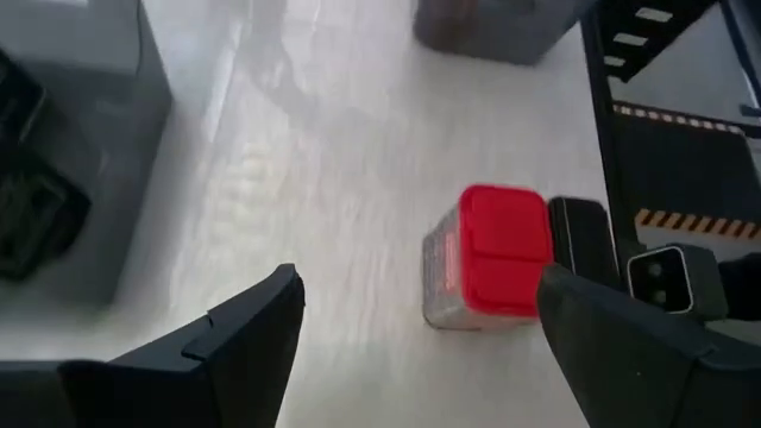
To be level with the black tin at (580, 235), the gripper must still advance 85 mm.
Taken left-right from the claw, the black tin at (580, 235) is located 90 mm to the right.
